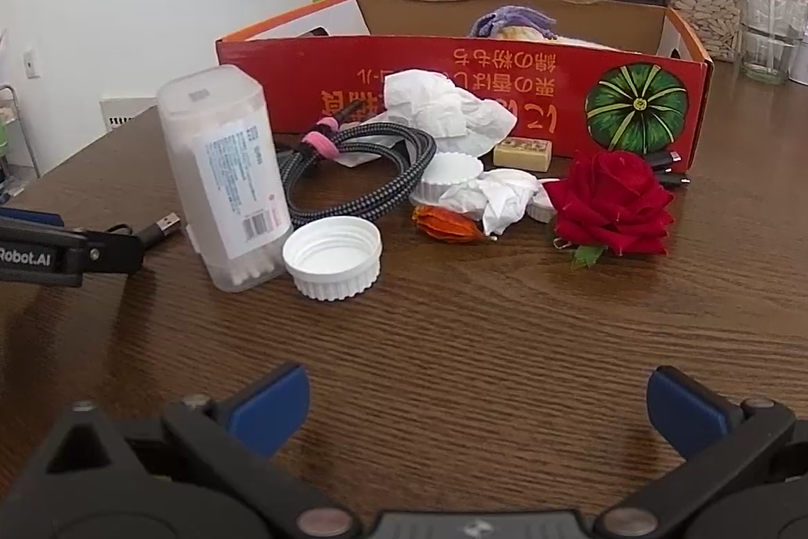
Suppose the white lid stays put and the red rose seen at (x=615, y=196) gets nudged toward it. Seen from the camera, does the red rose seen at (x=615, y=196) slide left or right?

Left.

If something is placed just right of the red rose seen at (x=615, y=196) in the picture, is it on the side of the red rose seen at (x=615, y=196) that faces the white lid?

No.

